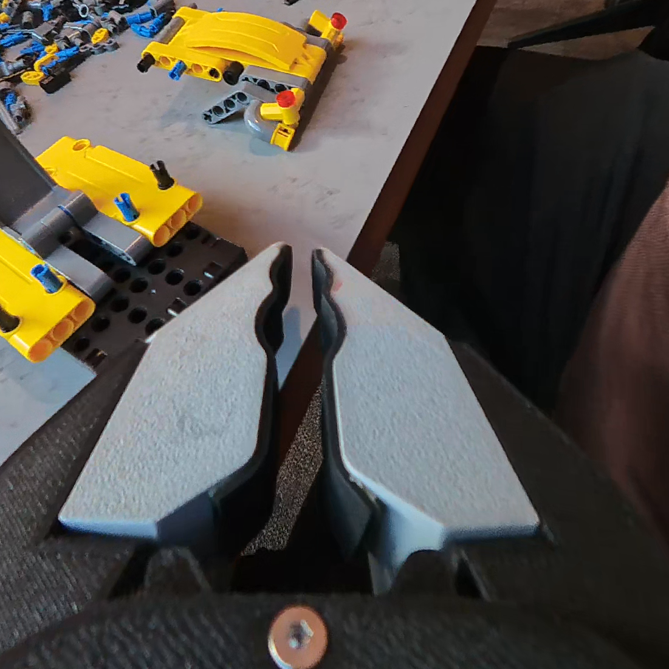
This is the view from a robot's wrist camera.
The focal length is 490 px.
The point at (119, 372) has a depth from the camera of 9 cm.
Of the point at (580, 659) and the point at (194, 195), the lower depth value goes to the point at (580, 659).
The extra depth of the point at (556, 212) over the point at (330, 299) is 20 cm.
